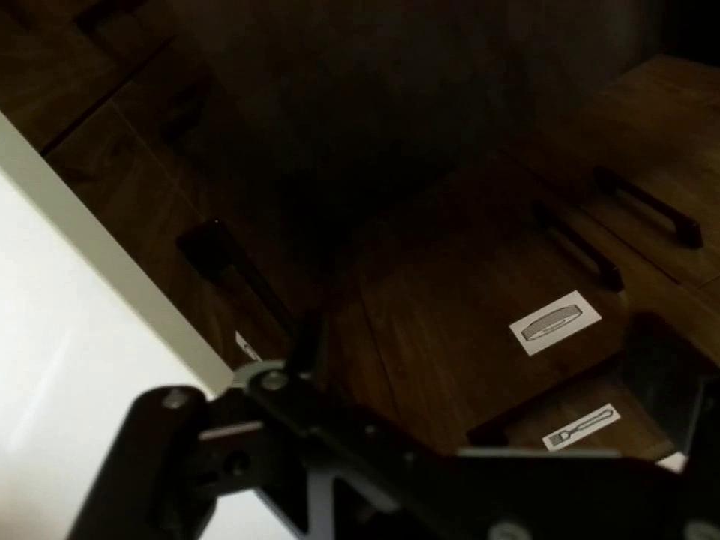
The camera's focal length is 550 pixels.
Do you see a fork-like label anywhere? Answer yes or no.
Yes.
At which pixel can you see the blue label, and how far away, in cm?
Not in view.
